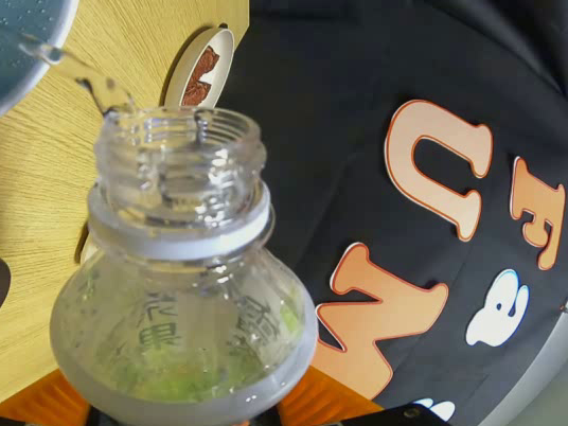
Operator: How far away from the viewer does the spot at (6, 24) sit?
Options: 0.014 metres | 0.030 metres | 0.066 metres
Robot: 0.066 metres
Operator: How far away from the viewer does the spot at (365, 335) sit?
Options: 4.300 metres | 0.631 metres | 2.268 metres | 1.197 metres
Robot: 0.631 metres
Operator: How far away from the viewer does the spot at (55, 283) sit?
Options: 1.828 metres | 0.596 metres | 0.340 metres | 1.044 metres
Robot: 0.340 metres
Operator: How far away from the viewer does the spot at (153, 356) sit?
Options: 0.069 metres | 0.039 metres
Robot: 0.069 metres
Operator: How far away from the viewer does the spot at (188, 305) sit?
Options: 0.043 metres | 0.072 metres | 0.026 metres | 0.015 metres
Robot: 0.072 metres
